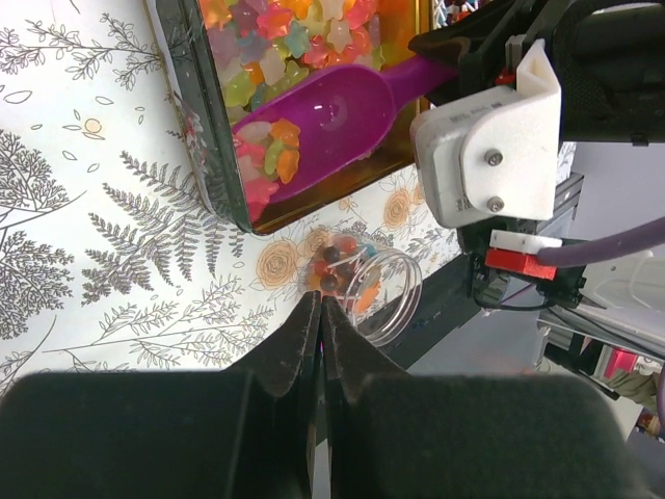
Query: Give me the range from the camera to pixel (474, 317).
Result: Around 0.632 m.
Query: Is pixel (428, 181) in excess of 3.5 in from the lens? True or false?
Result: True.
